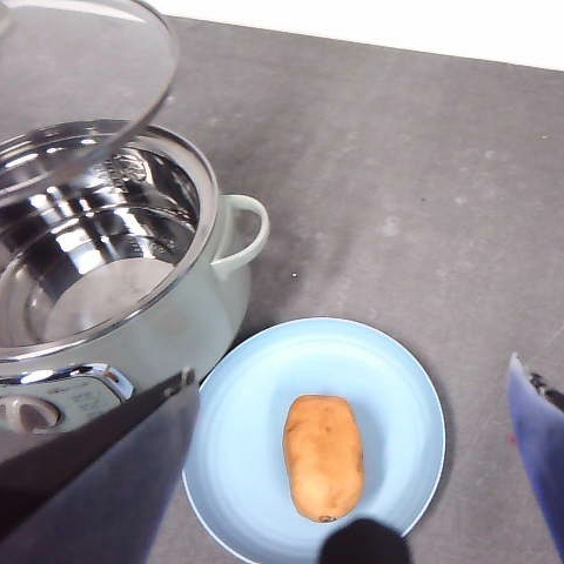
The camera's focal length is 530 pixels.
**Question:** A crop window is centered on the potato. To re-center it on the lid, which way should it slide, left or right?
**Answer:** left

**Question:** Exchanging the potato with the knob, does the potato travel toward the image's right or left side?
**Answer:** left

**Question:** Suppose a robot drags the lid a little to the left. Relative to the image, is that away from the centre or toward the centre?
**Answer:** away from the centre

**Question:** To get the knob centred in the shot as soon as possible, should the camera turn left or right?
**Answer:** left

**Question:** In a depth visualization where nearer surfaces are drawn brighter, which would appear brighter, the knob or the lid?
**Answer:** the knob

